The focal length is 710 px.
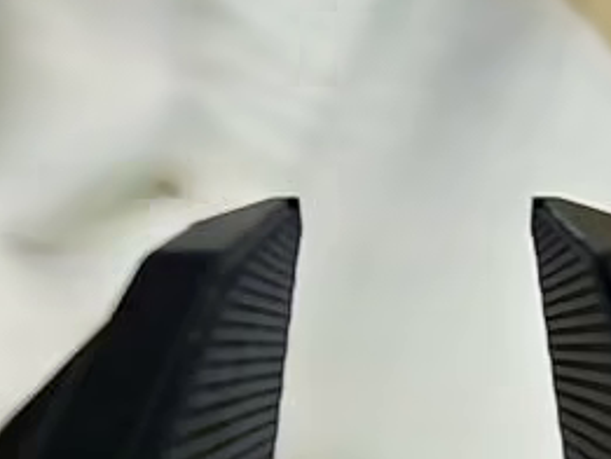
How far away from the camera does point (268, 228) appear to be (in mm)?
85

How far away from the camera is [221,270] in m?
0.073

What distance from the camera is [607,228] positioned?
0.265ft

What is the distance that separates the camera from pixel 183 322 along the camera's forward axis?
68 millimetres

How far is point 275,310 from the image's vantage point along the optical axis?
86 mm
